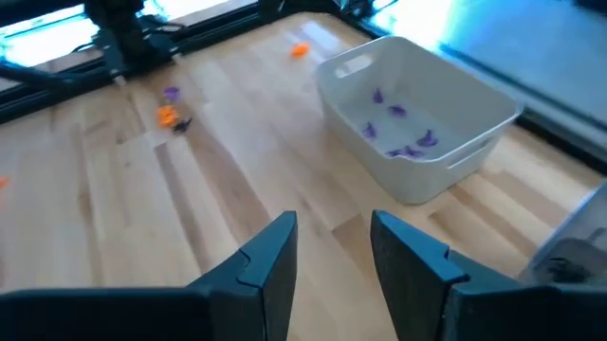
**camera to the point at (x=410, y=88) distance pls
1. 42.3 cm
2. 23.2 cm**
1.

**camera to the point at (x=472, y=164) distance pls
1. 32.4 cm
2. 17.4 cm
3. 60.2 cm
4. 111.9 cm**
1.

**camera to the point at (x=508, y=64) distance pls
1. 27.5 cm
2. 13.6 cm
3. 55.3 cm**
3.

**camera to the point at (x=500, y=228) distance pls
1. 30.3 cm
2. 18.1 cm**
1.

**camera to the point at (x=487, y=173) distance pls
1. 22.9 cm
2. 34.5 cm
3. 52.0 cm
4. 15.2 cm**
2.

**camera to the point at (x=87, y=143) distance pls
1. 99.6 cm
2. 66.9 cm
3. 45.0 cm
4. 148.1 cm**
3.

